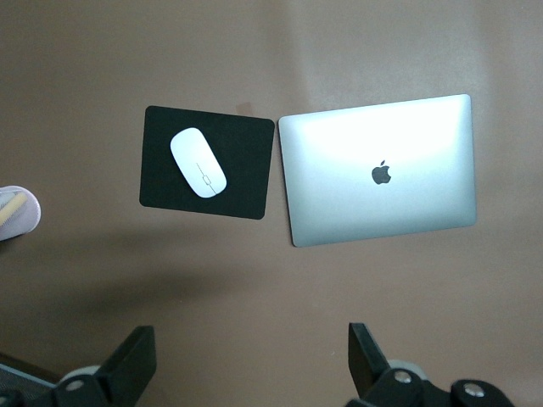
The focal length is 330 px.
**how to center the jaws on the laptop near <382, 170>? left or right, up or down, how much
A) 18 centimetres to the right, 9 centimetres up
B) 18 centimetres to the left, 9 centimetres up
C) 18 centimetres to the right, 9 centimetres down
D) 18 centimetres to the left, 9 centimetres down**
A)

**What's the image-vertical offset of the mouse near <193, 154> from the gripper's line in the wrist camera?
A) 11 centimetres up
B) 11 centimetres down**
A)

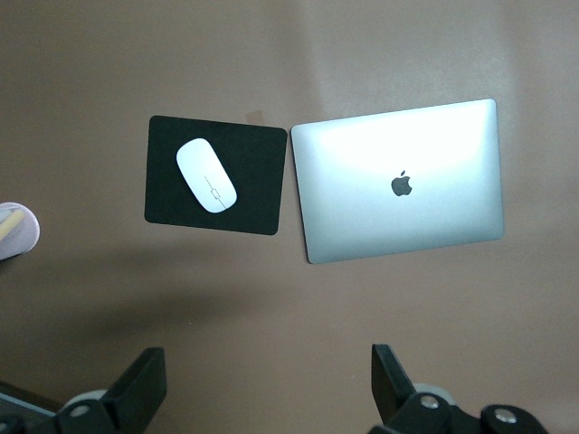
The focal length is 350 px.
**how to center the jaws on the mouse near <205, 176>? left or right, up or down, how much
A) 12 centimetres to the left, 10 centimetres down
B) 12 centimetres to the left, 10 centimetres up
C) 12 centimetres to the right, 10 centimetres up
D) 12 centimetres to the right, 10 centimetres down**
B)

**What's the image-vertical offset of the laptop near <399, 181> from the gripper's line in the wrist camera?
A) 9 centimetres down
B) 9 centimetres up**
B)

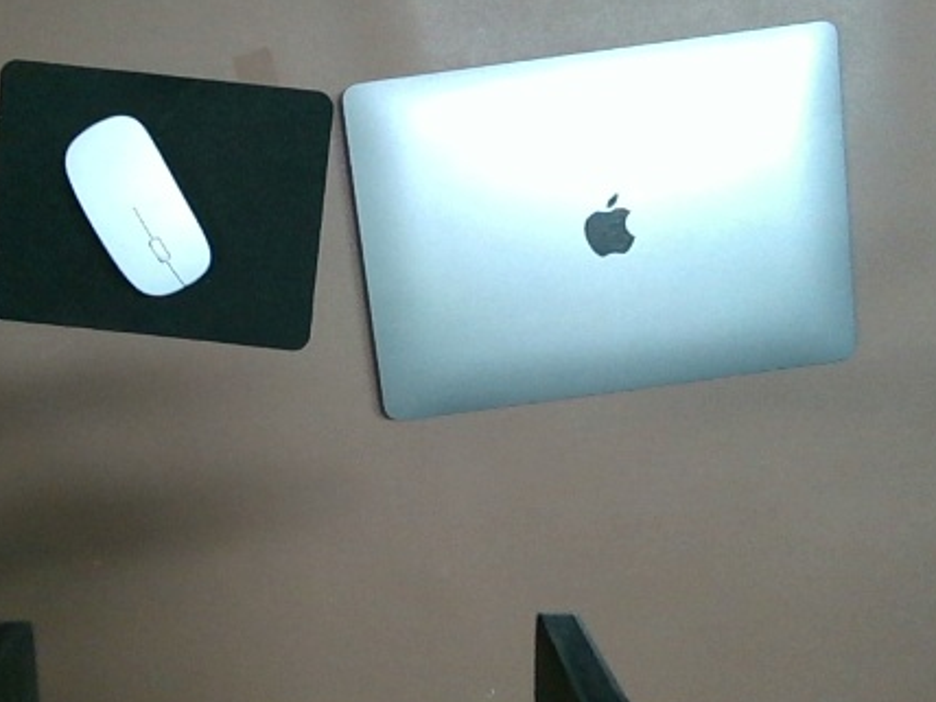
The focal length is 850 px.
**how to center the jaws on the mouse near <134, 206>? left or right, up or down, how much
A) 12 centimetres to the right, 10 centimetres up
B) 12 centimetres to the left, 10 centimetres down
C) 12 centimetres to the right, 10 centimetres down
D) 12 centimetres to the left, 10 centimetres up**
D)

**What's the image-vertical offset of the laptop near <606, 219> from the gripper's line in the wrist camera?
A) 9 centimetres up
B) 9 centimetres down**
A)

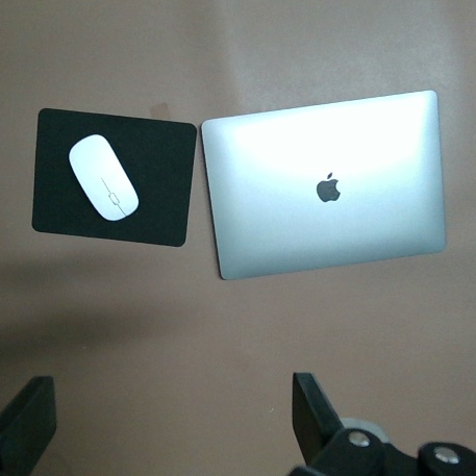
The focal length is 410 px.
**how to center the jaws on the laptop near <326, 184>? left or right, up or down, how much
A) 17 centimetres to the left, 9 centimetres down
B) 17 centimetres to the left, 9 centimetres up
C) 17 centimetres to the right, 9 centimetres up
D) 17 centimetres to the right, 9 centimetres down**
C)

**What's the image-vertical offset of the mouse near <101, 176> from the gripper's line in the wrist camera?
A) 10 centimetres up
B) 10 centimetres down**
A)

